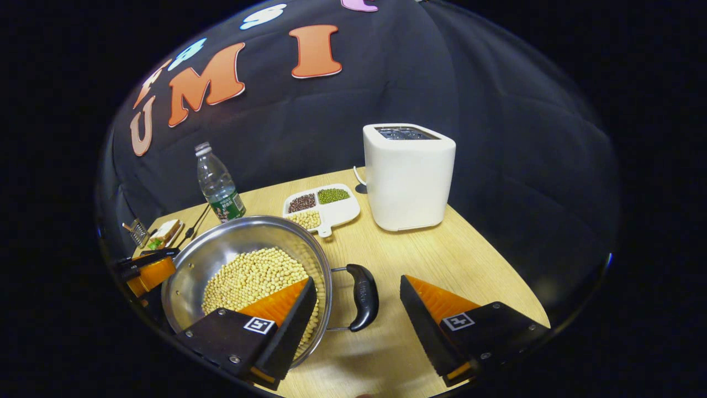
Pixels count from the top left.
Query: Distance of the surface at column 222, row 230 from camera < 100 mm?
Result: no
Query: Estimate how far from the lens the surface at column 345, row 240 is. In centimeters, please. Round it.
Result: 29 cm
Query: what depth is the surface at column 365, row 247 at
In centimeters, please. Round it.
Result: 27 cm
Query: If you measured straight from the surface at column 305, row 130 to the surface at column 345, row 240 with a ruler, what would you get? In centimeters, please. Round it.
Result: 44 cm
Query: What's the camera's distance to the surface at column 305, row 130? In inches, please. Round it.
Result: 21 in
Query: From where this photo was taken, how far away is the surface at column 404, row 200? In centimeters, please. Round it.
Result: 25 cm
